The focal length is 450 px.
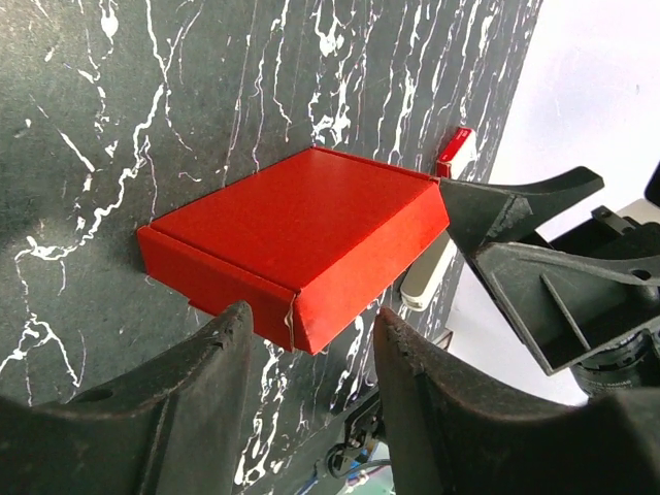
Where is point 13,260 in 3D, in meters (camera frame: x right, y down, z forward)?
(-0.105, 0.004, 0.143)

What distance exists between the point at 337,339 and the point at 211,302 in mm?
238

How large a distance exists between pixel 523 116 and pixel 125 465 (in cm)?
78.3

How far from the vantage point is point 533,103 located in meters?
0.712

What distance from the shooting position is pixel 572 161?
2.272 ft

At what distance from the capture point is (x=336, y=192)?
8.37 inches

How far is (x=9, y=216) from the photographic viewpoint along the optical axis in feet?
0.453

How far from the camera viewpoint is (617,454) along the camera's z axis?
3.3 centimetres

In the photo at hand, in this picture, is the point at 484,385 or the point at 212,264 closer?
the point at 484,385

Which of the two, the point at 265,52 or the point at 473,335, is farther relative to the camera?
the point at 473,335

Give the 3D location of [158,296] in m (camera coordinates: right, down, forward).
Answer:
(-0.079, 0.022, 0.201)

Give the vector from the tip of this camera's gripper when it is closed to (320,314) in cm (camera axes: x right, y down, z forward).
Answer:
(0.3, 0.4, 0.8)

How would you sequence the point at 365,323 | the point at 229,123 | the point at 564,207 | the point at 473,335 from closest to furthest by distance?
the point at 229,123, the point at 564,207, the point at 365,323, the point at 473,335

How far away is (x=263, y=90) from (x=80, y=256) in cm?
11.6

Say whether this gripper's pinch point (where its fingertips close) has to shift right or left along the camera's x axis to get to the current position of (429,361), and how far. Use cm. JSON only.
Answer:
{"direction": "right", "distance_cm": 2.6}

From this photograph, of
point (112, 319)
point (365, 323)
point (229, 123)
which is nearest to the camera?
point (112, 319)

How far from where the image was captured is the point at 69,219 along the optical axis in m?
0.155

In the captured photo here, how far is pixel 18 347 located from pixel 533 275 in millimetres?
219

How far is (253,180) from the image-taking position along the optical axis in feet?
0.727

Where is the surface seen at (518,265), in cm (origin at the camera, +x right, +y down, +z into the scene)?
(8.9, 0.9, 21.4)

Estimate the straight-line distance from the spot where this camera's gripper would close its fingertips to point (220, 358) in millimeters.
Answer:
55

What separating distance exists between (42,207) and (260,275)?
7.6cm

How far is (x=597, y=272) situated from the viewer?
213mm

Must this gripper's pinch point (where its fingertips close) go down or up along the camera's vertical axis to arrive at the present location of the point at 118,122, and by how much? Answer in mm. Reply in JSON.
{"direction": "up", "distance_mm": 65}

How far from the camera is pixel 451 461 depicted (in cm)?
6.2

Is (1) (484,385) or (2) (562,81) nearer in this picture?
(1) (484,385)

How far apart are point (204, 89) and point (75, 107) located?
5.7 centimetres
